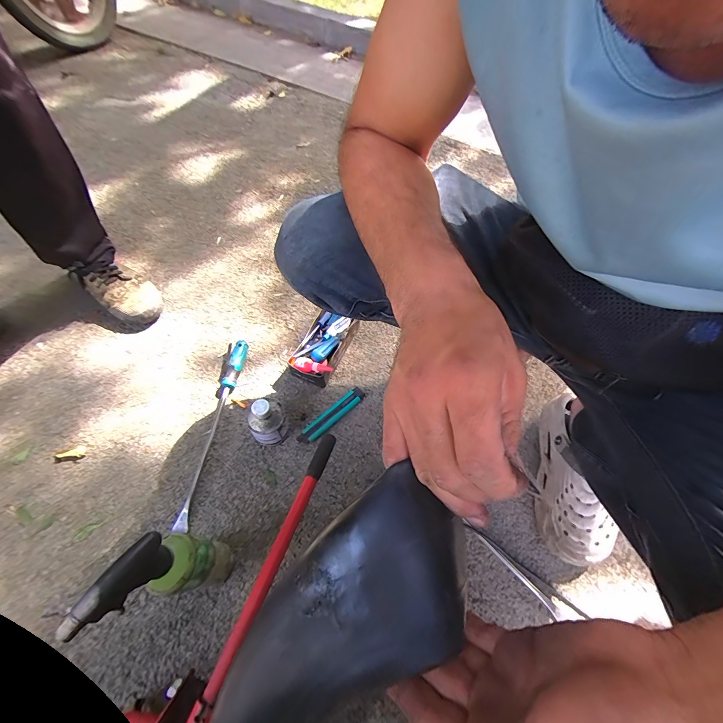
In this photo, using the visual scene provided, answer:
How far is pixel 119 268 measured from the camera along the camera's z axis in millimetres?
717

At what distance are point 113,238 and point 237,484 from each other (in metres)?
0.73

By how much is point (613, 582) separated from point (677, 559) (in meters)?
0.32

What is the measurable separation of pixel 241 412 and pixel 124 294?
361 millimetres

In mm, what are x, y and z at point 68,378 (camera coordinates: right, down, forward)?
(-564, 33, 649)

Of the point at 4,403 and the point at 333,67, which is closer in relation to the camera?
the point at 4,403

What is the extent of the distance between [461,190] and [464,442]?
1.210 ft

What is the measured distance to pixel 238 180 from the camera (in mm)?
1046

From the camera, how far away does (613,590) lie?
0.54 m

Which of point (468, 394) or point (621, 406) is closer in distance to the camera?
point (468, 394)

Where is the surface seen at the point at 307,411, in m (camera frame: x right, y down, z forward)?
(-0.105, 0.099, 0.662)

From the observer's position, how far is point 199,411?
64.3 cm

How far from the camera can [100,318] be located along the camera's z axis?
720mm

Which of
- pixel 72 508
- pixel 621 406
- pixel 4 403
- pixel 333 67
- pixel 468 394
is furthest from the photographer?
pixel 333 67

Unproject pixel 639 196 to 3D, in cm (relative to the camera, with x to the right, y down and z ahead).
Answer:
(13.5, -8.0, 16.3)

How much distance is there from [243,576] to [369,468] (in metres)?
0.26

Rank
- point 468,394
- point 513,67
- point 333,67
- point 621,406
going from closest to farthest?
1. point 468,394
2. point 513,67
3. point 621,406
4. point 333,67

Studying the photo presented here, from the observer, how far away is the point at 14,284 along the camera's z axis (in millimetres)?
736

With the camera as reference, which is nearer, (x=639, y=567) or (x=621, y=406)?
(x=621, y=406)

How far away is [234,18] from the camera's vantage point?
5.704 ft

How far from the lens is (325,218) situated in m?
0.40

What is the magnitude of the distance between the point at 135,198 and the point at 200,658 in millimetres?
1082

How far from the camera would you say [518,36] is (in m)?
0.19
